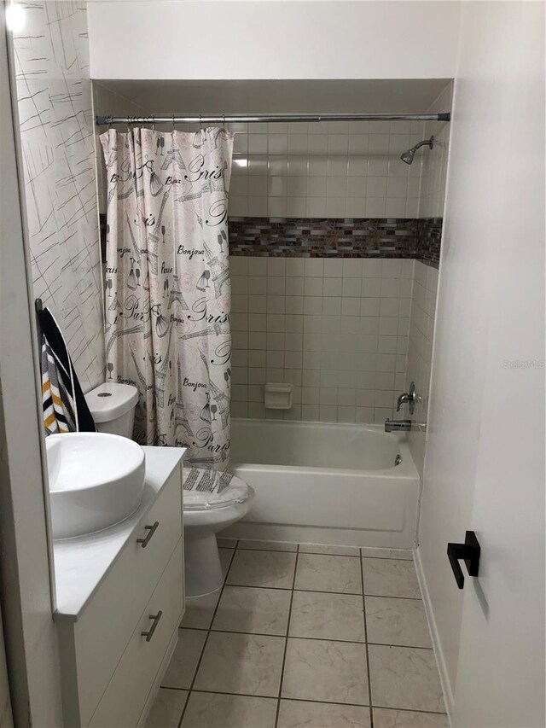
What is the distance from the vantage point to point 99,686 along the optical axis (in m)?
1.43

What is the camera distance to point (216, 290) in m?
2.63

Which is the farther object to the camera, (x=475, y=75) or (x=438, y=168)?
(x=438, y=168)

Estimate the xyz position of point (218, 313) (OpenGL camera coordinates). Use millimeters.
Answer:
(-245, 227, -2650)

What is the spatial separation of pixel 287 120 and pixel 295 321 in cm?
130

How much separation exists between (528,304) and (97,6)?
235 centimetres

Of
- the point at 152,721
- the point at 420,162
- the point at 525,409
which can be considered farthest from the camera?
the point at 420,162

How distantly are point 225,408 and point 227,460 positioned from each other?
28 cm

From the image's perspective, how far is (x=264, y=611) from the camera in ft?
8.16

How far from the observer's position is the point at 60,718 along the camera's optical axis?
1.28 m

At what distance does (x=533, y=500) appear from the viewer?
2.87 ft

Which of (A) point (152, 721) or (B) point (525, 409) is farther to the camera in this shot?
(A) point (152, 721)

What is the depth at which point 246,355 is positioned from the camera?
3656 millimetres

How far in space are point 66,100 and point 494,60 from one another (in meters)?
1.57

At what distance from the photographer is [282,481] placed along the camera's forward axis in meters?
2.93

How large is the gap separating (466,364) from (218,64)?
5.26ft

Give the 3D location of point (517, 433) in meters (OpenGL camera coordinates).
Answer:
(0.40, -0.12, -0.97)

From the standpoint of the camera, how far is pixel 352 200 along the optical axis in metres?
3.37

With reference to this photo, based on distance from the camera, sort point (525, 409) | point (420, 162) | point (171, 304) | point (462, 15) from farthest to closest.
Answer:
point (420, 162)
point (171, 304)
point (462, 15)
point (525, 409)

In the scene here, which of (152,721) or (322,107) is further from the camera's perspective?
(322,107)

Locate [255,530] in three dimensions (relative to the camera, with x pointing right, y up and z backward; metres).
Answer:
(-0.09, -0.85, -3.01)

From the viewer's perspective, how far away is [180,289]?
2686mm

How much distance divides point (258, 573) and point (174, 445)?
72cm
